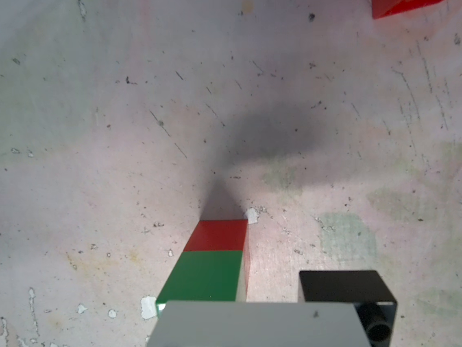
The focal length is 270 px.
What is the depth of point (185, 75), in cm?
15.3
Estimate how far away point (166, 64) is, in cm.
15.2
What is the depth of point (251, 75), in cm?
15.1
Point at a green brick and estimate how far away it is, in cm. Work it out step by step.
Position in the image: (208, 275)
Edge pixels: (165, 283), (243, 271)
Apparent size = √((243 − 165)² + (283 − 271)²) = 79 px
Actual size ≈ 3.5 cm
Depth = focal length × actual size / apparent size = 270 × 3.5 / 79 = 12.0 cm
